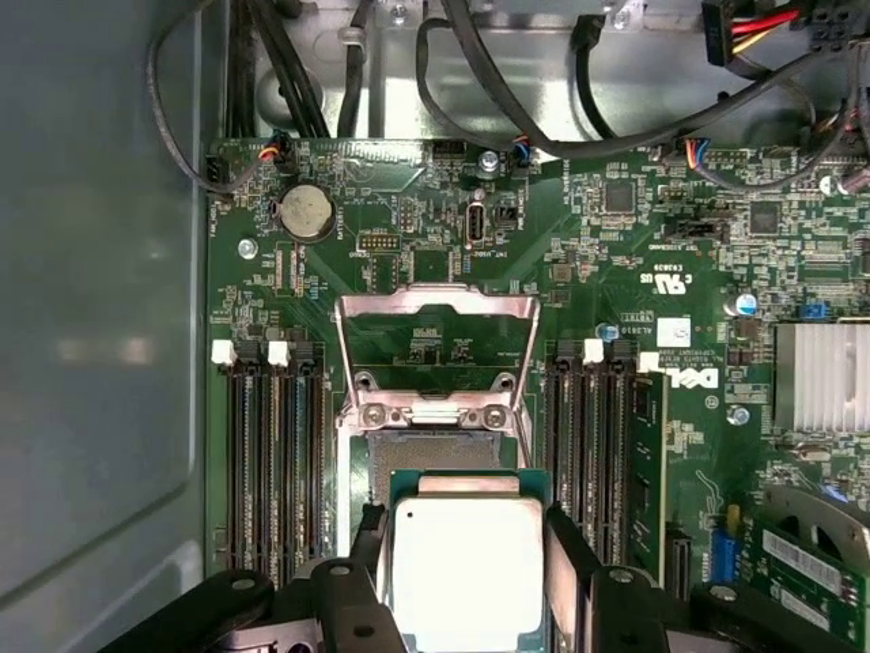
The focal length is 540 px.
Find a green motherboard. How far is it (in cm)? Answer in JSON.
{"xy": [662, 278], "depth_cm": 21.2}
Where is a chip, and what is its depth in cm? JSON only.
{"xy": [617, 191], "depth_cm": 21.2}
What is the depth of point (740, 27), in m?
0.17
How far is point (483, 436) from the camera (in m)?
0.21
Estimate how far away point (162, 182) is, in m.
0.18
